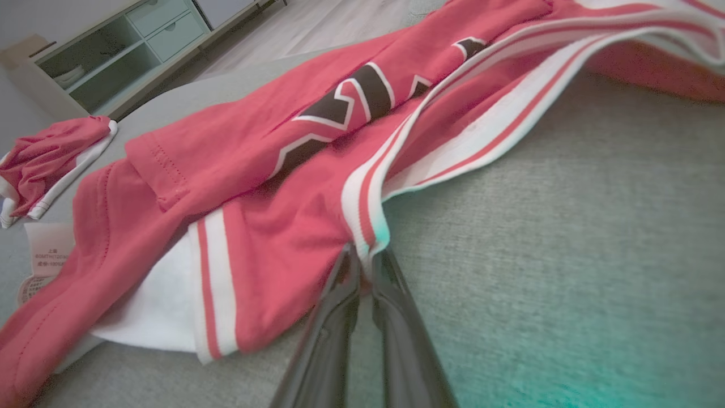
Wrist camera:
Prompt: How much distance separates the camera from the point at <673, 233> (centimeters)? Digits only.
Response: 7.4

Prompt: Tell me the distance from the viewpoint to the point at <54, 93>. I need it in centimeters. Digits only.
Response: 128.9

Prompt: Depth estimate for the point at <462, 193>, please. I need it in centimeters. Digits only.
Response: 10.4

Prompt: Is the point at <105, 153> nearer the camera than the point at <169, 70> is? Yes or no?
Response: yes

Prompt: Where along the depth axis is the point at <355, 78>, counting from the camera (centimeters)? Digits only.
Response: 13.4

